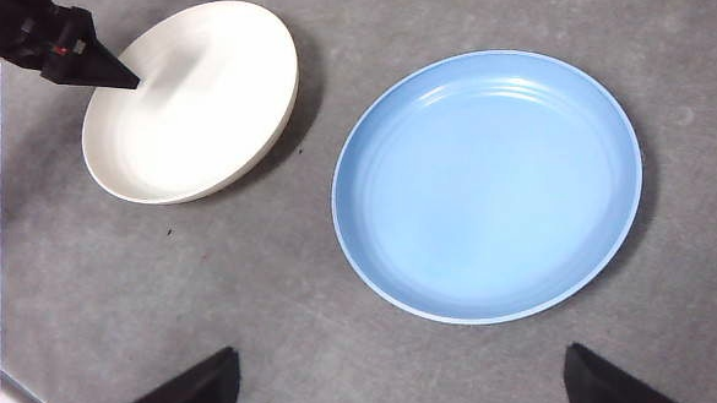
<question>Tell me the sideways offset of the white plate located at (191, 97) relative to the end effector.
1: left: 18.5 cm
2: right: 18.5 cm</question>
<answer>1: left: 18.5 cm</answer>
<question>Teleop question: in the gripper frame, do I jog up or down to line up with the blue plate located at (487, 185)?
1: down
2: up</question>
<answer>1: down</answer>
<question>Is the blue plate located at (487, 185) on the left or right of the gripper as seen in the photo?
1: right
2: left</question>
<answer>1: right</answer>
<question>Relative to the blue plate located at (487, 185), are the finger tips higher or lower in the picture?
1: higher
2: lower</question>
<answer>2: lower</answer>
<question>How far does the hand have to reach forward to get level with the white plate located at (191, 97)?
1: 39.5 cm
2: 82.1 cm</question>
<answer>1: 39.5 cm</answer>
